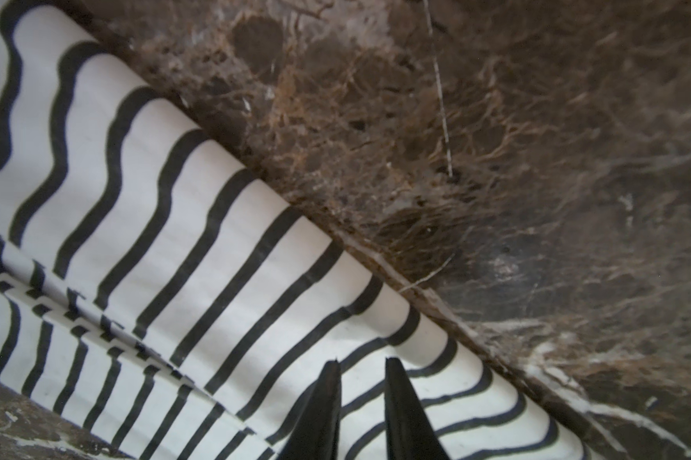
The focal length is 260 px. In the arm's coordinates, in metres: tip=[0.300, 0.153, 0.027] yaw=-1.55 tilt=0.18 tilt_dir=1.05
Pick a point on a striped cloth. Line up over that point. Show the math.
Striped cloth: pixel (158, 270)
Where the gripper would land: (366, 358)
Error right in the picture: about -0.077 m
Error up in the picture: about 0.032 m
Picture right, in the arm's axes = (cos(yaw), sin(yaw)) = (cos(-1.55), sin(-1.55)) = (0.021, -1.000)
Picture up, in the arm's axes = (-sin(yaw), cos(yaw)) = (1.000, 0.021)
Move = error right * picture right + error up * picture up = -0.077 * (0.021, -1.000) + 0.032 * (1.000, 0.021) = (0.030, 0.078) m
Goal = tip + move = (0.300, 0.153) + (0.030, 0.078) = (0.330, 0.231) m
Length of the move = sqrt(0.030^2 + 0.078^2) = 0.084 m
Lined up before moving (within 0.02 m)? 0.084 >= 0.02, so no
